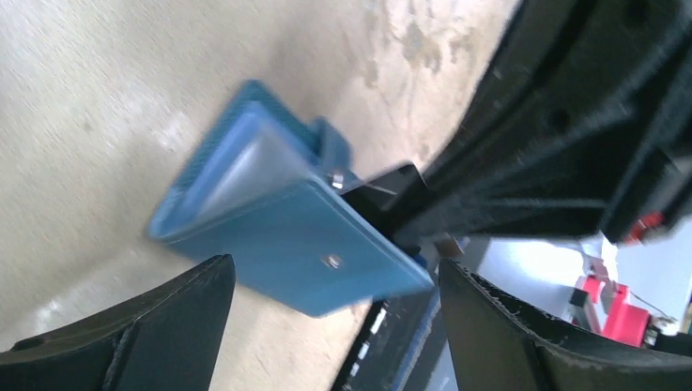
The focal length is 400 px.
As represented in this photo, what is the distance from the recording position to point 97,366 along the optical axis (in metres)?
0.070

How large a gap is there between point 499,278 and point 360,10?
32.5 cm

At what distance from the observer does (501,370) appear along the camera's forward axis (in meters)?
0.085

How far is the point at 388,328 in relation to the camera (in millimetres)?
297

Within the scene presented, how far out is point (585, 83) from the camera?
0.105 m

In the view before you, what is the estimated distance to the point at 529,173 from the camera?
0.137 m

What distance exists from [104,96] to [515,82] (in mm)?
140

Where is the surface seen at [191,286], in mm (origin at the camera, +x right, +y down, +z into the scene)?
(-42, 25, 110)

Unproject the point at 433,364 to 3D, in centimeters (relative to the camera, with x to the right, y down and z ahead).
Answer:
(7.7, 14.9, 35.2)

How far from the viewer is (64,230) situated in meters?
0.141

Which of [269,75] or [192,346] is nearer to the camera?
[192,346]

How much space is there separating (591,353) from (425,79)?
0.238 m

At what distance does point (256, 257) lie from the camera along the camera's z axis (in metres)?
0.164

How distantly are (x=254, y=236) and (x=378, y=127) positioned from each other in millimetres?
129

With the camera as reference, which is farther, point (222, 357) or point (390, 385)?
point (390, 385)

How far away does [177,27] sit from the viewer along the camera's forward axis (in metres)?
0.156

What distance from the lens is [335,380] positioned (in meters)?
0.270

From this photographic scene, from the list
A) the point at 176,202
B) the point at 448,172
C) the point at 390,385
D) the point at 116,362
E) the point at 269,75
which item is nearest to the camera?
the point at 116,362

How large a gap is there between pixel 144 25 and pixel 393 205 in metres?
0.113

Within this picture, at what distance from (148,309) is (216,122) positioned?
10.1 cm

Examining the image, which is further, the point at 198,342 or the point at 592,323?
the point at 592,323

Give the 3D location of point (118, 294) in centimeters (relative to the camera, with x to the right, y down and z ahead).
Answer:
(-8.9, 3.9, 15.9)

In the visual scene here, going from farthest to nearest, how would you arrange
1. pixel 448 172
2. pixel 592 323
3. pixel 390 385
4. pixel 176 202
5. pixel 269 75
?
pixel 592 323, pixel 390 385, pixel 269 75, pixel 176 202, pixel 448 172
